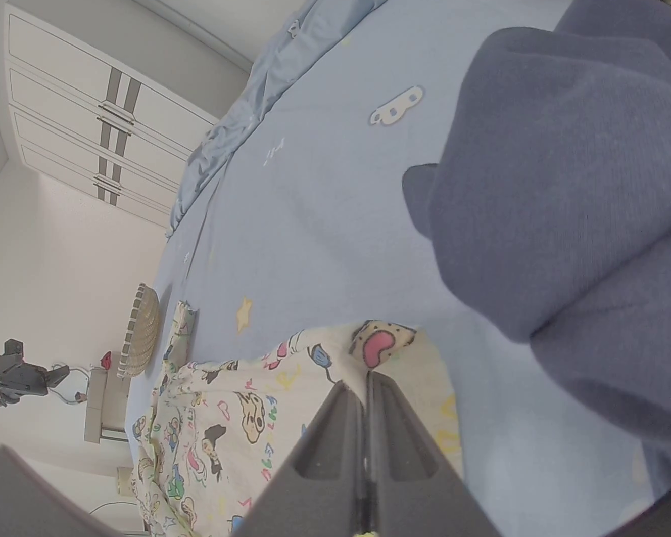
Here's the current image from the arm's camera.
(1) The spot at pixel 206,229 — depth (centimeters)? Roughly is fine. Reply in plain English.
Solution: The spot at pixel 206,229 is at a depth of 53 centimetres.
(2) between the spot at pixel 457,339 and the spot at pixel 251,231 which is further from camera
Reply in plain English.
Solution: Ranking the spot at pixel 457,339 and the spot at pixel 251,231 by depth, the farther comes out as the spot at pixel 251,231.
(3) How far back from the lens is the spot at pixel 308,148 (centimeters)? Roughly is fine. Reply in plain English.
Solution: The camera's distance to the spot at pixel 308,148 comes out to 27 centimetres.
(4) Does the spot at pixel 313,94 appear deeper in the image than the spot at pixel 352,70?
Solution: Yes.
